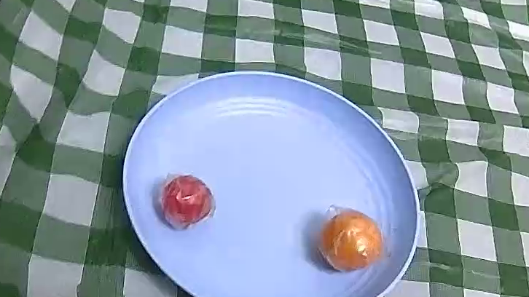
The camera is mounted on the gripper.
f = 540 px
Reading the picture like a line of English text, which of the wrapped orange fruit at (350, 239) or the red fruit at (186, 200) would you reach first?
the red fruit
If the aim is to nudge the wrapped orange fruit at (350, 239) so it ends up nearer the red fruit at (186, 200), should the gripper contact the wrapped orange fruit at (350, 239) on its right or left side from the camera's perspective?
right
